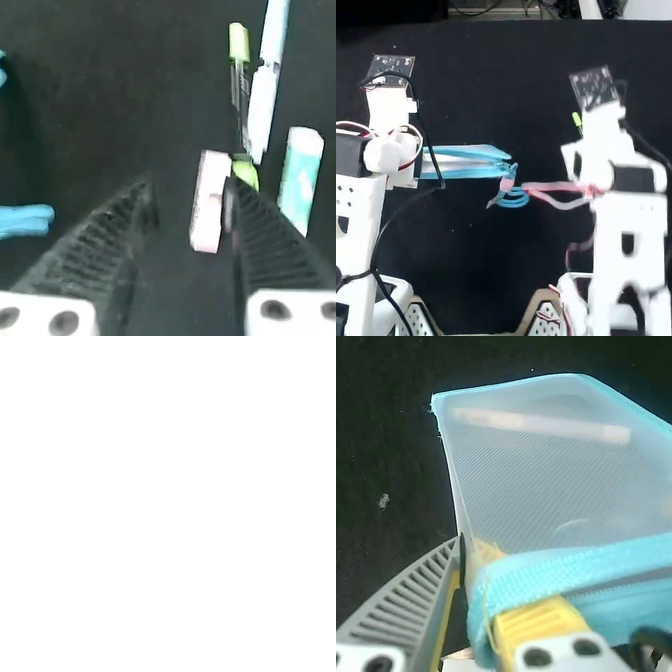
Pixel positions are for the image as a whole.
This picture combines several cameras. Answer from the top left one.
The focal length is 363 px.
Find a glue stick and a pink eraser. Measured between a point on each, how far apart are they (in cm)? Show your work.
Glue stick: pixel (297, 174), depth ≈ 24.6 cm
Pink eraser: pixel (207, 199), depth ≈ 24.3 cm
Difference across the image ≈ 6.3 cm
Depth difference = 24.6 - 24.3 = 0.3 cm
Straight-line distance = √(difference across the image² + depth difference²) = √(6.3² + 0.3²) = 6.3 cm
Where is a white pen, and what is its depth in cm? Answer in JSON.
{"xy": [266, 79], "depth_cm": 26.3}
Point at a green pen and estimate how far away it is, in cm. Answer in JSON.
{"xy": [239, 71], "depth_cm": 26.6}
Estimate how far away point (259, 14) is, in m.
0.274
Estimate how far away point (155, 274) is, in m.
0.241
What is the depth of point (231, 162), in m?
0.254
